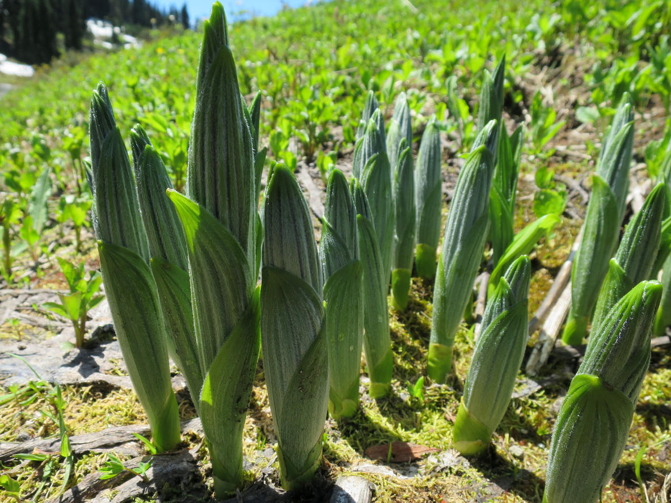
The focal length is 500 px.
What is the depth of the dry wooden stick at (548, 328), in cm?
45.2
